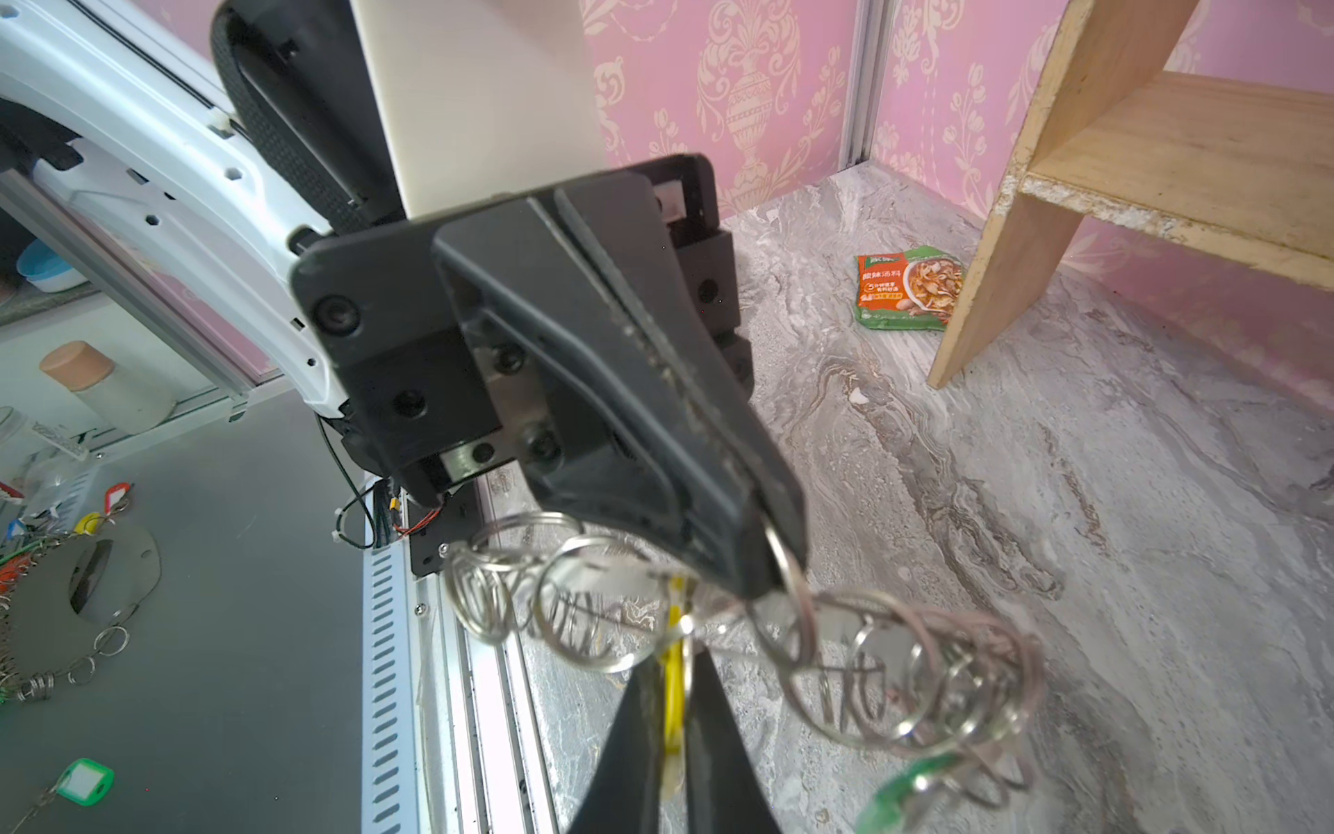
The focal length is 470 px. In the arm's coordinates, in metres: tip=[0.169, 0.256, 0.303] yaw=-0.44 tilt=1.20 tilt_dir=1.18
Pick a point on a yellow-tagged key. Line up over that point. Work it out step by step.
Yellow-tagged key: at (672, 711)
Going straight down, the gripper lands at: (722, 797)
Offset right in the picture ≈ 0.003 m
Offset up in the picture ≈ -0.009 m (measured parallel to the ground, though from here the point appears above the landing spot)
Picture right, in the arm's axes = (cos(yaw), sin(yaw)) = (cos(-0.44), sin(-0.44)) = (0.905, -0.426)
Picture up, in the arm's axes = (-sin(yaw), cos(yaw)) = (0.426, 0.905)
Move = offset right × picture right + offset up × picture up = 0.003 × (0.905, -0.426) + (-0.009) × (0.426, 0.905) = (-0.001, -0.009) m
New position = tip + move = (0.169, 0.256) + (-0.001, -0.009) = (0.168, 0.247) m
Distance to move = √((-0.001)² + (-0.009)²) = 0.009 m
Already lined up (within 0.02 m)? 0.009 < 0.02, so yes
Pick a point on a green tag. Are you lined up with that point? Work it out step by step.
Green tag: at (890, 803)
Going straight down, the gripper lands at: (722, 797)
Offset right in the picture ≈ 0.107 m
Offset up in the picture ≈ -0.005 m
Picture right, in the arm's axes = (cos(yaw), sin(yaw)) = (cos(-0.44), sin(-0.44)) = (0.905, -0.426)
Picture up, in the arm's axes = (-sin(yaw), cos(yaw)) = (0.426, 0.905)
Move = offset right × picture right + offset up × picture up = 0.107 × (0.905, -0.426) + (-0.005) × (0.426, 0.905) = (0.095, -0.050) m
New position = tip + move = (0.169, 0.256) + (0.095, -0.050) = (0.264, 0.206) m
Distance to move = √(0.095² + (-0.050)²) = 0.107 m
Lined up (within 0.02 m)? 0.107 ≥ 0.02, so no
